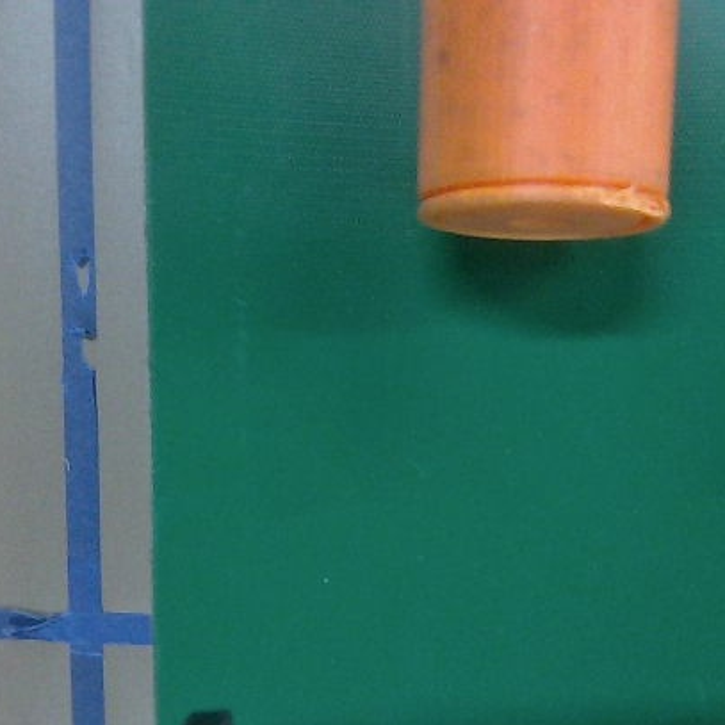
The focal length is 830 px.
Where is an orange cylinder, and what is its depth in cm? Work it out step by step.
Pixel: (545, 93)
Opposite edges: (421, 120), (670, 120)
Size in pixels = 670 − 421 = 249 px
Physical size ≈ 4.3 cm
Distance = focal length × physical size / size in pixels = 830 × 4.3 / 249 = 14.3 cm
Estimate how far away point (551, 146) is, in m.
0.131
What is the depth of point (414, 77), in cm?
16.7
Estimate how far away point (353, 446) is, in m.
0.177
